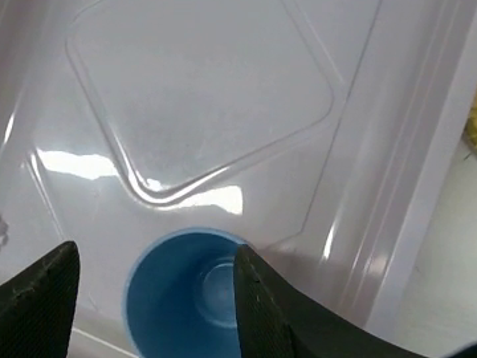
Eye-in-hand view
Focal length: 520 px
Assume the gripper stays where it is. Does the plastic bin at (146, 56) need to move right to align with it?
Yep.

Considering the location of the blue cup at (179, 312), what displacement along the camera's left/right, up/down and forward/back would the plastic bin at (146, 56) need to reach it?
Right 2.9 centimeters, down 20.0 centimeters, back 12.8 centimeters.

